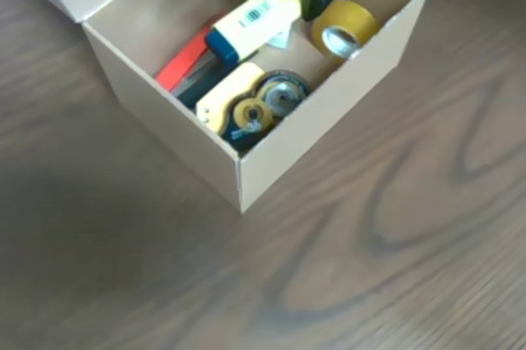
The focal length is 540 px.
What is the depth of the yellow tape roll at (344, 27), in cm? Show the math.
True size ≈ 4.5 cm
Edge pixels: (324, 50), (363, 7)
Size in the image = √((363 - 324)² + (50 - 7)²) = 58 px
Depth = focal length × true size / size in the image = 540 × 4.5 / 58 = 41.9 cm
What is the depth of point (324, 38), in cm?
42.8
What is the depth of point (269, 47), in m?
0.45
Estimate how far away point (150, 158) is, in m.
0.42
